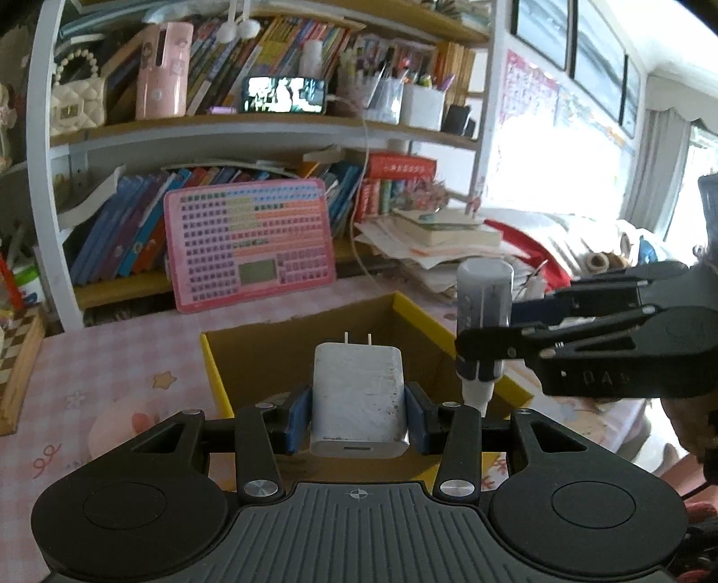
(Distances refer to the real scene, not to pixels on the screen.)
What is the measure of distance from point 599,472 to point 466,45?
3.170 feet

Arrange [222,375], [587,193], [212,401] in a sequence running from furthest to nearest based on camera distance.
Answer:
[587,193]
[212,401]
[222,375]

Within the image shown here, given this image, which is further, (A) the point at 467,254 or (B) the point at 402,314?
(A) the point at 467,254

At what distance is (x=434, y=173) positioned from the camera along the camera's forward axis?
0.849 metres

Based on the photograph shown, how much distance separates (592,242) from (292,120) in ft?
5.939

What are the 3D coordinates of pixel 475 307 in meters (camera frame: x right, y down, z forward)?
(0.063, -0.001, 0.176)

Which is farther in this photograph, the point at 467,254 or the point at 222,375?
the point at 467,254

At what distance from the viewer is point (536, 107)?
1.196m

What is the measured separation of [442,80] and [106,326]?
2.786 feet

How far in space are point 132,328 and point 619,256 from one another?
211.0 centimetres

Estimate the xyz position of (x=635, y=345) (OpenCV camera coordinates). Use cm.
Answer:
(10.3, 1.3, 9.3)

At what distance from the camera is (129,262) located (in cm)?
53.0

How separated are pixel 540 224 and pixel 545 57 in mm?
854

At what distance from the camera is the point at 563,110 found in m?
1.305

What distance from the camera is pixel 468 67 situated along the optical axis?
26.69 inches

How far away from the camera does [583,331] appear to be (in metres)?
0.118

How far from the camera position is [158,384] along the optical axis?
0.382 metres

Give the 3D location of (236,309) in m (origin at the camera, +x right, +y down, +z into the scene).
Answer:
(-0.220, 0.000, 0.566)

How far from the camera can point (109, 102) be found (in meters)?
0.362

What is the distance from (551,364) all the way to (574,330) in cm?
2.0

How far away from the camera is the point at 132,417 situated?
24.2 centimetres

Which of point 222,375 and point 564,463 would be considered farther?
point 222,375

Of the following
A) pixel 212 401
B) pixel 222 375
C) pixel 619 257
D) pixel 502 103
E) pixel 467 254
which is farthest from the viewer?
pixel 619 257
